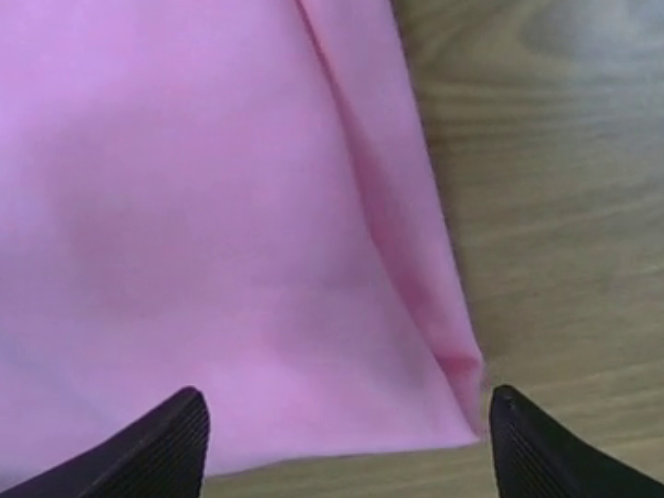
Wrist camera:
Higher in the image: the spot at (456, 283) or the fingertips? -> the spot at (456, 283)
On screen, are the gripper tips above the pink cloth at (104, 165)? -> no
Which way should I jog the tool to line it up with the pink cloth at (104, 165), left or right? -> left
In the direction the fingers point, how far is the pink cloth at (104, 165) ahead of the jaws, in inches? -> 1.9
